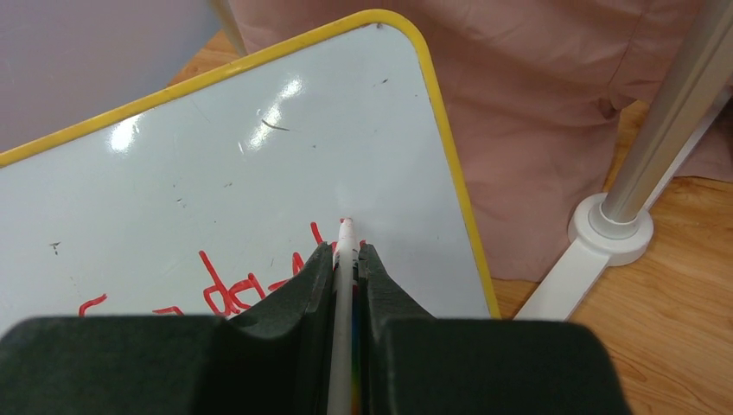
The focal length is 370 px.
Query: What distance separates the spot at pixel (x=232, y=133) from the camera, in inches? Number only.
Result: 7.1
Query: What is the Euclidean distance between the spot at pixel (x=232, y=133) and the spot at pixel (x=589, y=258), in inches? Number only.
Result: 11.3
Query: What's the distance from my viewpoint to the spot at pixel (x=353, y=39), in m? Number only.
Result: 0.169
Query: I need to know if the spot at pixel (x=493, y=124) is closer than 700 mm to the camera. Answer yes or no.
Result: yes
